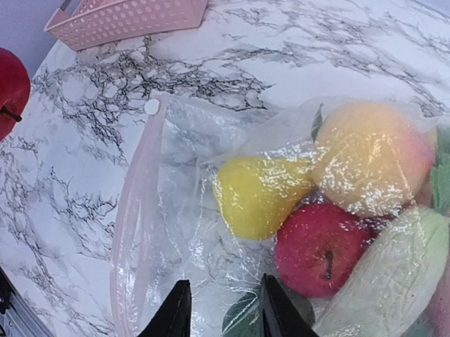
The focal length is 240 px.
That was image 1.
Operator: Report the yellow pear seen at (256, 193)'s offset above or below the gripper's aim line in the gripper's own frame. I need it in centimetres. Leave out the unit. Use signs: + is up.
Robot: 0.1
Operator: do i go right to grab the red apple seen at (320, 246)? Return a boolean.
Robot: True
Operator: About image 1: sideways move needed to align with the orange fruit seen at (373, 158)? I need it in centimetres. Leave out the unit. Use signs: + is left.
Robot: -8.0
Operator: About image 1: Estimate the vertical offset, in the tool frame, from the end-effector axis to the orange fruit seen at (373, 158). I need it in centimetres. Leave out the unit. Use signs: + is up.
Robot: 4.2
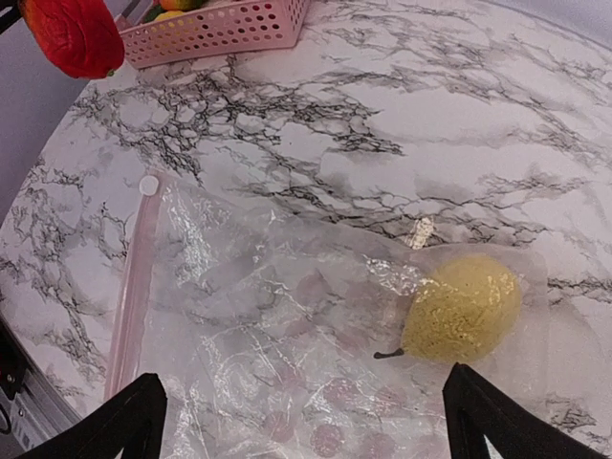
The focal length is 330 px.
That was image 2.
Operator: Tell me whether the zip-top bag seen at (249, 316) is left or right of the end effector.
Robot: left
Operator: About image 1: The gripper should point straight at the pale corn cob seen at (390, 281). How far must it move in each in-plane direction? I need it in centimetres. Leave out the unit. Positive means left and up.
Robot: -8.6, -0.7
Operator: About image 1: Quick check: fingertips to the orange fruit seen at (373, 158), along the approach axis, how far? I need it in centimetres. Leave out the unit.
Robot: 4.1
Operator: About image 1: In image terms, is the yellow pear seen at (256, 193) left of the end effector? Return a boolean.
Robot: False
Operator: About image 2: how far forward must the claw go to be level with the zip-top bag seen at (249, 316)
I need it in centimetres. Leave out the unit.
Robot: 14.4
